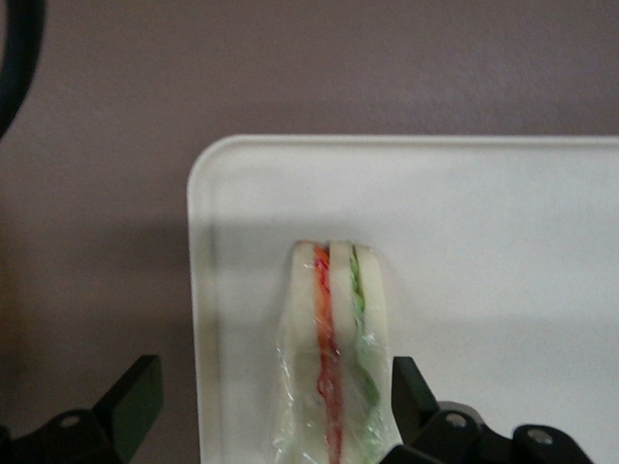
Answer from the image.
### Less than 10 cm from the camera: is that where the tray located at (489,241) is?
No

